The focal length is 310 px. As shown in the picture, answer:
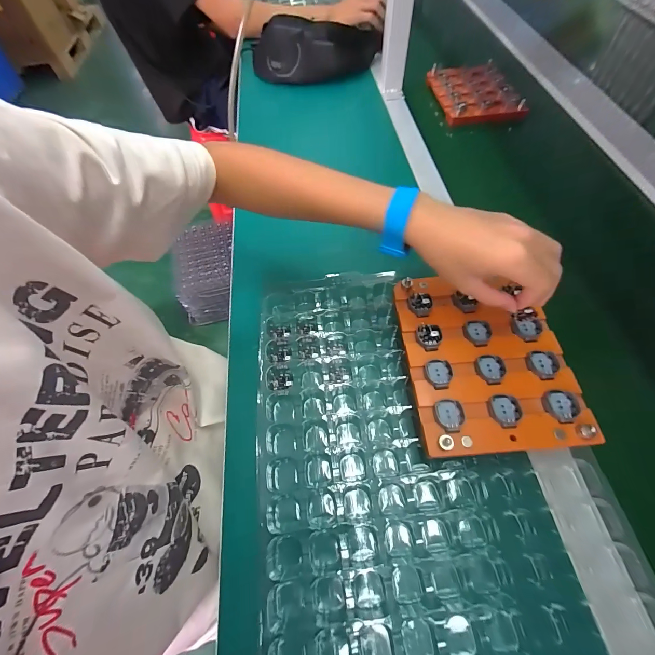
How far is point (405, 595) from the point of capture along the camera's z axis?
0.258 meters

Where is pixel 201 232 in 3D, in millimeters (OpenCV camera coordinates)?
(-452, -341, 1108)

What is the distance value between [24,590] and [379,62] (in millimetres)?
984

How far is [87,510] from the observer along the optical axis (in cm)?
21.5

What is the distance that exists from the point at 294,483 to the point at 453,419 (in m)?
0.163

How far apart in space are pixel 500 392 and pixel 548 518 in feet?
0.376

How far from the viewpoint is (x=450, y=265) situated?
265 mm

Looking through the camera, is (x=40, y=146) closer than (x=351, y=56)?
Yes

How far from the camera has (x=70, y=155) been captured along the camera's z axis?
0.194 metres

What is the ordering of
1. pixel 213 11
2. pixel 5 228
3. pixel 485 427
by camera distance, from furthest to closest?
1. pixel 213 11
2. pixel 485 427
3. pixel 5 228

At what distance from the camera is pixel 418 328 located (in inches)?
12.90

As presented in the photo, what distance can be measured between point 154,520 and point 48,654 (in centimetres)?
8.8

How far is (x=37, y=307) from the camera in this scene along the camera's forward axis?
198mm

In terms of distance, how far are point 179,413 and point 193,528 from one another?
0.119m

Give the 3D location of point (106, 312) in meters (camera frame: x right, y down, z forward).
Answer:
(-0.168, -0.012, 0.234)

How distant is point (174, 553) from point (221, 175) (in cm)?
35.7

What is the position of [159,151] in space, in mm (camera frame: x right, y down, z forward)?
(-137, -143, 251)

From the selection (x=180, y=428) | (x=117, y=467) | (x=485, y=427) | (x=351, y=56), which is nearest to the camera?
(x=117, y=467)

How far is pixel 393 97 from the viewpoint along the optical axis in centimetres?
62.6

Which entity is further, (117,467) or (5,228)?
(117,467)

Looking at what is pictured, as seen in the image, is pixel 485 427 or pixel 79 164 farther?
pixel 485 427

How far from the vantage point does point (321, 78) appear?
71.2 cm

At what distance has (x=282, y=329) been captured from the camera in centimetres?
37.8
